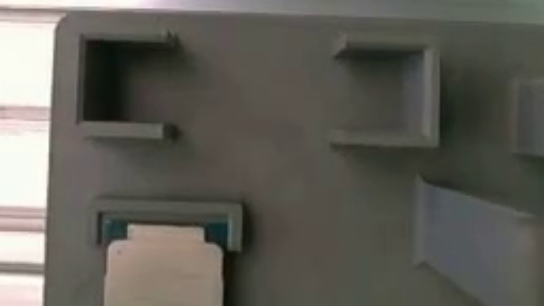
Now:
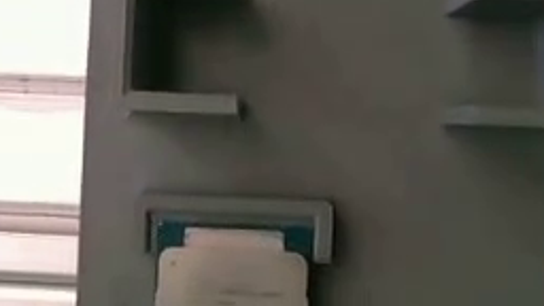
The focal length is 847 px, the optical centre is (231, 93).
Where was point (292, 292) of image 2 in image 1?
[211, 273]
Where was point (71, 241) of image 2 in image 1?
[39, 237]
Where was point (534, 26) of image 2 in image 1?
[402, 66]
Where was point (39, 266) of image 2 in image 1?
[14, 257]
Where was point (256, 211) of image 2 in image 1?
[183, 211]
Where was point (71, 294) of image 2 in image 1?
[39, 279]
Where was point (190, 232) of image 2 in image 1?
[131, 228]
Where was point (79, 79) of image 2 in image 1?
[45, 109]
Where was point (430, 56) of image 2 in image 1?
[321, 89]
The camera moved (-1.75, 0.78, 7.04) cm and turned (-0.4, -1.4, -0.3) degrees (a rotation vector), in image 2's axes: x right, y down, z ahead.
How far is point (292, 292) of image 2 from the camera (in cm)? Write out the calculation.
In image 1: (211, 273)
Lens distortion: small
With the camera's turn undone = (211, 273) rotated by (0.4, 1.4, 0.3) degrees = (231, 267)
Disparity in x = 231 - 292 = -61 px
Pixels from centre = 231 - 231 = 0 px
Depth = (focal length * move right - pixels from centre * move ahead) / disparity = (847 * (-1.75) - 0 * 7.04) / (-61) = (-1482.25 - 0) / (-61) = -1482.25 / (-61) = 24.3 cm
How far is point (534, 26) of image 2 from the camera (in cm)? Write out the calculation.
In image 1: (402, 66)
Lens distortion: small
With the camera's turn undone = (402, 66) rotated by (0.4, 1.4, 0.3) degrees = (424, 61)
Disparity in x = 424 - 534 = -110 px
Pixels from centre = 424 - 231 = 193 px
Depth = (focal length * move right - pixels from centre * move ahead) / disparity = (847 * (-1.75) - 193 * 7.04) / (-110) = (-1482.25 - 1358.72) / (-110) = -2840.97 / (-110) = 25.8 cm
